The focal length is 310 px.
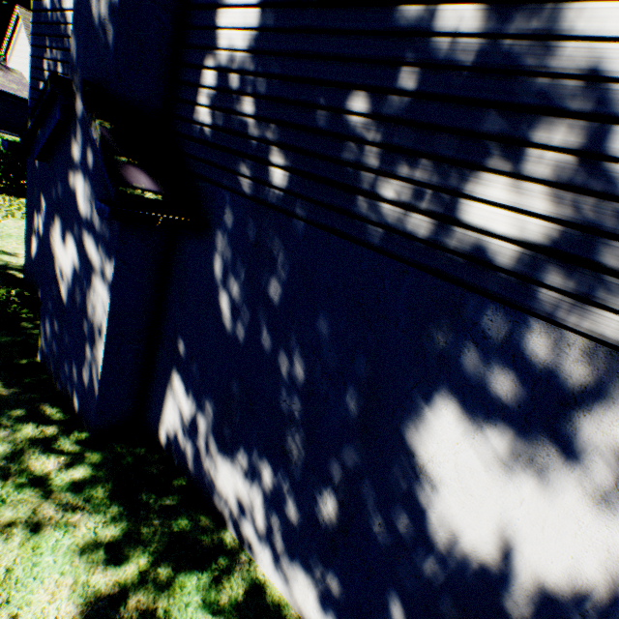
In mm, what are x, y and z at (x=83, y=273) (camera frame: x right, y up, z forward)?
(-2709, 435, 3713)

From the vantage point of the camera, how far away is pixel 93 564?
2898 mm

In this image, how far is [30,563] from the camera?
2764mm

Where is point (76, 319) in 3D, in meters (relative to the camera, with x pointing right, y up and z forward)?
(-2.98, -0.13, 3.96)

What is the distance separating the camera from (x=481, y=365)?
1.95 m

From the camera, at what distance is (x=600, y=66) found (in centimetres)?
153

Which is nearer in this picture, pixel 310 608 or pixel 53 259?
pixel 310 608

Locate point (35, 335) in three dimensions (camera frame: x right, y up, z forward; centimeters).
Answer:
(-483, -45, 546)

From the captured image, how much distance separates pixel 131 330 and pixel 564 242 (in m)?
4.16

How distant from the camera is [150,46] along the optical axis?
3.07 m

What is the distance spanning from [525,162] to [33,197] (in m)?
8.09

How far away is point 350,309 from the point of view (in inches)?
95.4

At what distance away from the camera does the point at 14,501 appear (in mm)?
3143

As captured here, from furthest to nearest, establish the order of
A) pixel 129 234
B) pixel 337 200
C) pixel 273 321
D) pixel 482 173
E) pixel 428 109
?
pixel 129 234
pixel 273 321
pixel 337 200
pixel 428 109
pixel 482 173

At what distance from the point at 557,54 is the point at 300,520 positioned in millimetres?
3837

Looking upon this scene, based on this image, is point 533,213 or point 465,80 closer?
point 533,213

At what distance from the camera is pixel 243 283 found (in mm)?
3062

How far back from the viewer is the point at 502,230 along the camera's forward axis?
182cm

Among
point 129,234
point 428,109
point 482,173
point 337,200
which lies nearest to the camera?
point 482,173

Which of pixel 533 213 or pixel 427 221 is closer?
pixel 533 213

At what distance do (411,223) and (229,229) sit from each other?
5.93 feet

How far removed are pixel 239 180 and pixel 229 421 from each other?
8.19ft

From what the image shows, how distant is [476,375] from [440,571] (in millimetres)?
1479
